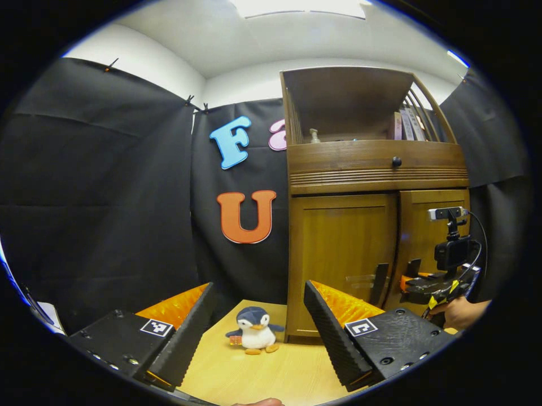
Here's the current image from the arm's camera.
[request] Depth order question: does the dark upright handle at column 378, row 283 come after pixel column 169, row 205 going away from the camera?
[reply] No
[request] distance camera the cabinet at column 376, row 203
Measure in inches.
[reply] Around 15.0 inches.
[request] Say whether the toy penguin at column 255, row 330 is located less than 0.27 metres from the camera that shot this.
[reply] No
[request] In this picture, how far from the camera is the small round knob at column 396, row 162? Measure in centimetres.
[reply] About 35.7 centimetres from the camera.
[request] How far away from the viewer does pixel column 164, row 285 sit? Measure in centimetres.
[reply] 67.6 centimetres.
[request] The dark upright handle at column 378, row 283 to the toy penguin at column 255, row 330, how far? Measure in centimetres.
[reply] Estimated: 38.1 centimetres.
